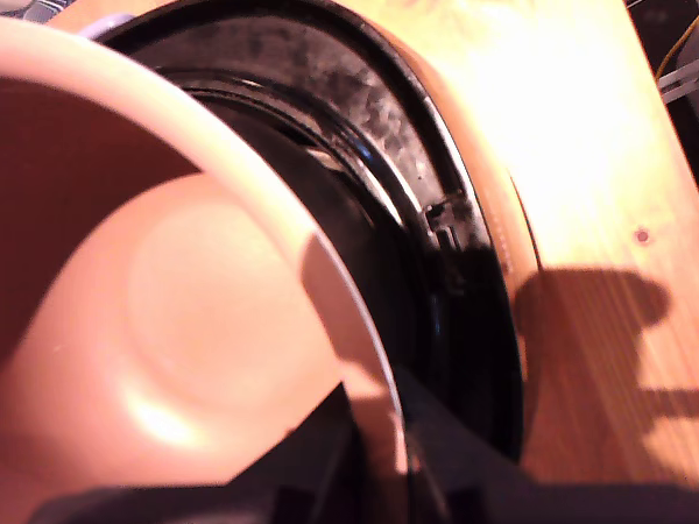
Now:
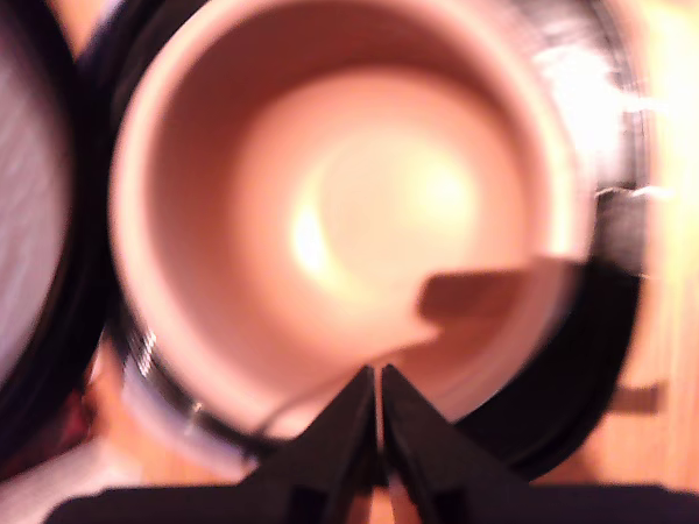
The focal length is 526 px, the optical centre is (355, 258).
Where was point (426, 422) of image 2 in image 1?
on the gripper
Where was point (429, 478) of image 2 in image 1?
on the gripper
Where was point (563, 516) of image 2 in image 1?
on the gripper
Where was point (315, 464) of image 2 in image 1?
on the gripper
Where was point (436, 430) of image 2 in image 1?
on the gripper
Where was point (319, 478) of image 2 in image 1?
on the gripper
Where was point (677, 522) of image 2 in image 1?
on the gripper
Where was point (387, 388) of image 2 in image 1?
on the gripper
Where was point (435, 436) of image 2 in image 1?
on the gripper
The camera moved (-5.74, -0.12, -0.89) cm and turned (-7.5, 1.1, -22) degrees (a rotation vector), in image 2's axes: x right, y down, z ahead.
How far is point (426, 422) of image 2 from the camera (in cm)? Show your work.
Same point in image 1: it moves with the camera, so can't triangulate
Depth by eye ≈ 9.9 cm
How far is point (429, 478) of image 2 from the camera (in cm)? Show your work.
Same point in image 1: it moves with the camera, so can't triangulate
Depth by eye ≈ 8.1 cm
